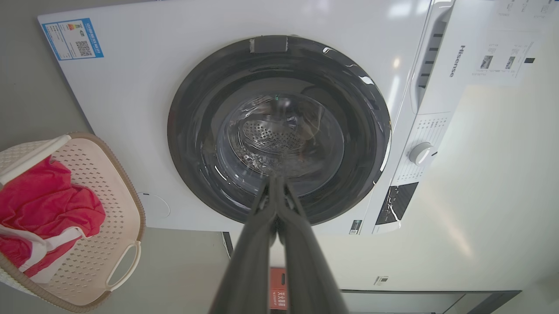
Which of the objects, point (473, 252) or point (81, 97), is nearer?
point (81, 97)

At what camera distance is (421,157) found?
538mm

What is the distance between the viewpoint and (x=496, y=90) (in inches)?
22.47

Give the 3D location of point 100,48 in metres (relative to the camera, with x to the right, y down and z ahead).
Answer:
(-0.375, -0.246, 0.425)

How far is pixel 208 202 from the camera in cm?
60.6

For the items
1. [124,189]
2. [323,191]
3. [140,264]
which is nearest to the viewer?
[124,189]

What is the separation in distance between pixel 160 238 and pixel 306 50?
88.8cm

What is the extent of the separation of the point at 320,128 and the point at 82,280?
2.025 ft

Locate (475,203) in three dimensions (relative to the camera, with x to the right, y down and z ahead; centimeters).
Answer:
(76.1, 14.2, 81.2)

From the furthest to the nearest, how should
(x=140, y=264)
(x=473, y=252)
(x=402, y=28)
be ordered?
(x=473, y=252) > (x=140, y=264) > (x=402, y=28)

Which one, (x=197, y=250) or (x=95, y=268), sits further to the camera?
(x=197, y=250)

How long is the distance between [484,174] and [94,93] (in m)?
1.19

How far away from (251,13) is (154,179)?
1.598 ft

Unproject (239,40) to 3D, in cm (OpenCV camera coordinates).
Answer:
(-7.8, -24.2, 40.4)

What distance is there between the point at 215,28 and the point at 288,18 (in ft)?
0.46

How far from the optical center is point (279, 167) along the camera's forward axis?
24.25 inches

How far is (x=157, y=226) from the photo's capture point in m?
0.71

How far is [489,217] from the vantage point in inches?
34.08

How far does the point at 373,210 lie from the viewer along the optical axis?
2.174 ft

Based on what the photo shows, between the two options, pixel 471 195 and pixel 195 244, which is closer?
pixel 471 195

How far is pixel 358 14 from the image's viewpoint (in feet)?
1.24

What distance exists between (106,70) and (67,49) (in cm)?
9.0

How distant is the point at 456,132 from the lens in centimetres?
66.5
